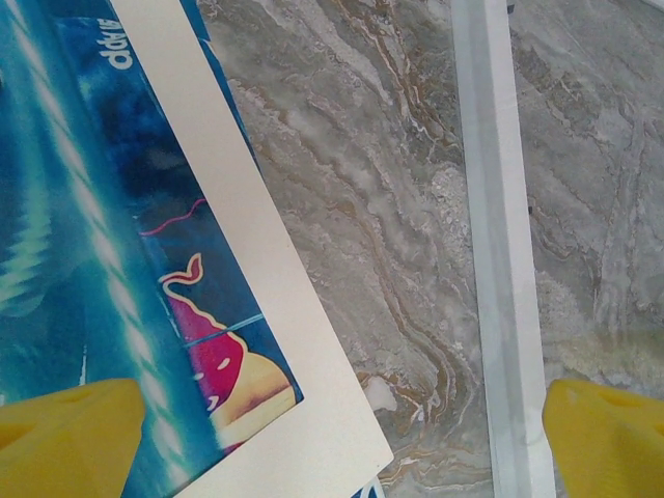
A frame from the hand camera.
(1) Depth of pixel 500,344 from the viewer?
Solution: 23 cm
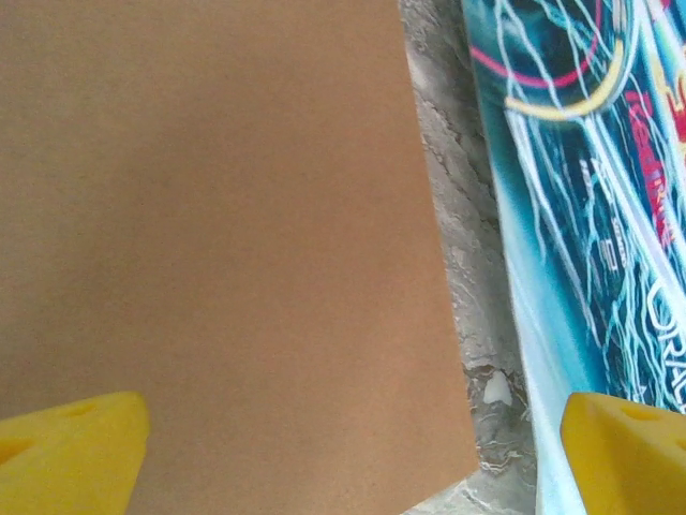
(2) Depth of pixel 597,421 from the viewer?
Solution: 8 cm
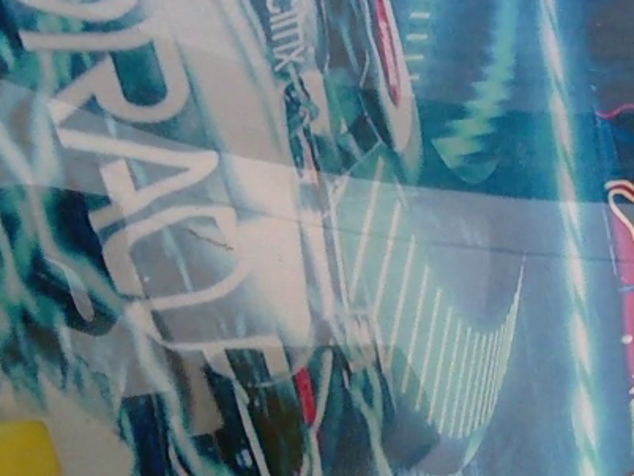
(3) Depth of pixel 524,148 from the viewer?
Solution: 14 cm
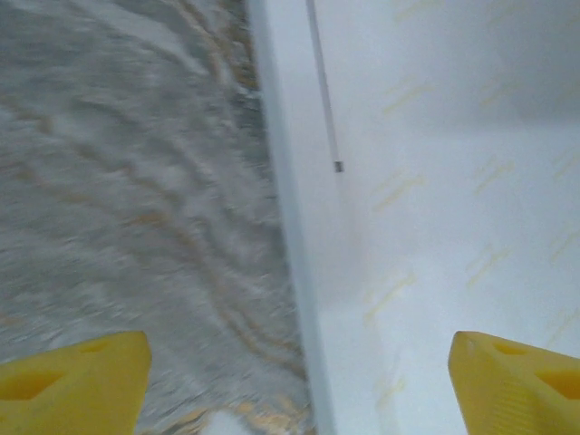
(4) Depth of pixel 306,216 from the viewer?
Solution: 14 cm
